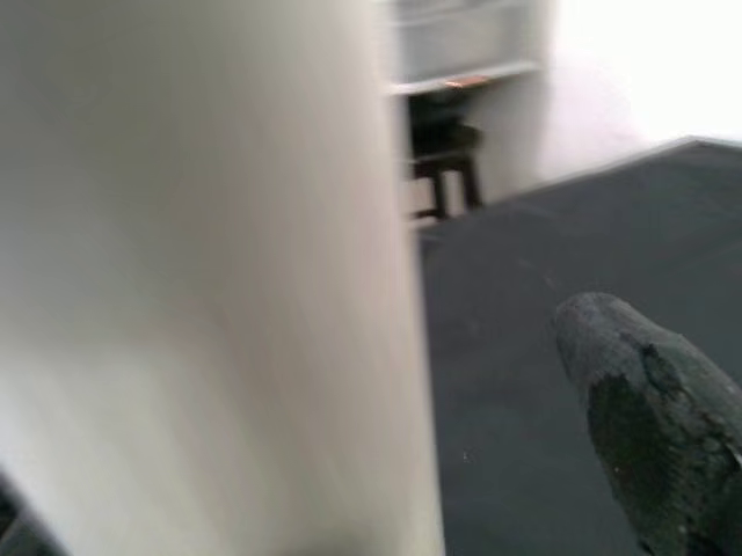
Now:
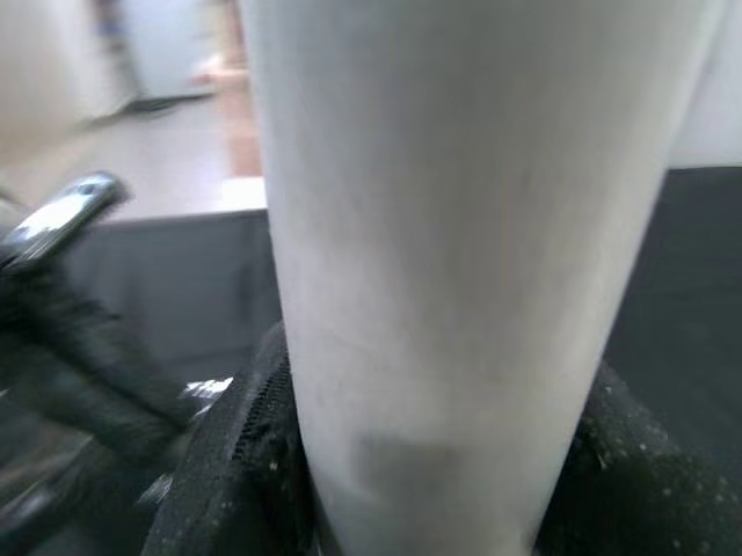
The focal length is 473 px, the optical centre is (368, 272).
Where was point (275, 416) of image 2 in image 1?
out of view
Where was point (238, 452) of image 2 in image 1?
out of view
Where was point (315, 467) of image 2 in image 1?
out of view
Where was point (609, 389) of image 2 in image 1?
on the gripper
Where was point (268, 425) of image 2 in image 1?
out of view
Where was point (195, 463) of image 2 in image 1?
out of view
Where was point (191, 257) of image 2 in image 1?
hidden
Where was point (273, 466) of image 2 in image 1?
out of view
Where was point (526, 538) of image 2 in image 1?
out of view
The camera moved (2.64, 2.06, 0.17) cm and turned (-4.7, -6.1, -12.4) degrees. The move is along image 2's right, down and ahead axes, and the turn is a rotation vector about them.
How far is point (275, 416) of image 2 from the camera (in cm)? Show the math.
In image 1: out of view, so can't triangulate
Depth by eye ≈ 6.3 cm
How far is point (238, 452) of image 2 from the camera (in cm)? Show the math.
In image 1: out of view, so can't triangulate
Depth by eye ≈ 5.9 cm
